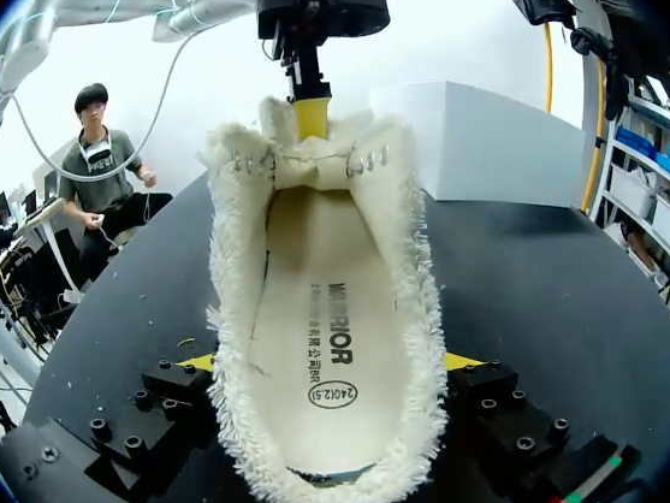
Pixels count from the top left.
How much farther off is the point at (543, 235) than the point at (437, 414) (cm)? Tell me briefly. It's 15.1 cm deeper.
Find the distance between the point at (237, 117) and the camera. Report lengths in cm. Tell me briefly. Around 125.6 cm.
Please report how much more distance separates the camera from the point at (208, 111) than from the point at (492, 357). Report lengths in cm. Tell me briefly. The point at (208, 111) sits 110.7 cm further back.
From this vantage point, how far off is the point at (225, 360) (cm)? Tell me briefly. Roughly 7.4 cm from the viewpoint.
How far back from the lens is the point at (136, 266) (cm)? Tell me briefly. Around 18.7 cm.
Judging from the image, how far is the point at (237, 117) from the point at (208, 111) (cm)? Tell me briefly. I get 19.8 cm.
